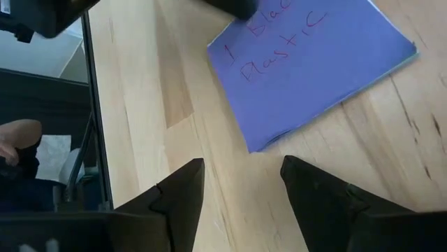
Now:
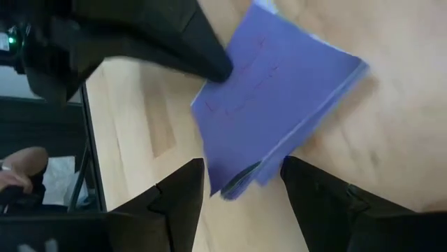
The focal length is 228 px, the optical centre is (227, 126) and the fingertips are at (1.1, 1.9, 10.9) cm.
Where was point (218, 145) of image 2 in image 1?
[242, 107]
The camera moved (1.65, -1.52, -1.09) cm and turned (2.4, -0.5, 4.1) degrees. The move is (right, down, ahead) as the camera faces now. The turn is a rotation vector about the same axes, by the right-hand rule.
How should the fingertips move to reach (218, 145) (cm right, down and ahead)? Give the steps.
Match in image 1: (242, 107)
Lens distortion: small
Corrected for the turn = (242, 107) rotated by (-2.4, 0.5, -4.1) degrees = (243, 115)
Parallax in y = 115 - 145 = -30 px
Pixels from centre = 115 - 126 = -11 px
Depth = (focal length × move down - pixels from centre × move ahead) / parallax = (228 × (-1.52) - (-11) × (-1.09)) / (-30) = (-346.56 - 11.99) / (-30) = -358.55 / (-30) = 12.0 cm
Right of the camera = (x - centre x) × depth / focal length = (218 - 227) × 12.0 / 228 = -0.5 cm
Down from the camera = (y - centre y) × depth / focal length = (145 - 126) × 12.0 / 228 = 1.0 cm
Offset = (right, down, depth) - fingertips = (-0.5, 1.0, 12.0) - (1.1, 1.9, 10.9) = (-1.6, -0.9, 1.1) cm
Would the fingertips close on that exact spot? maybe
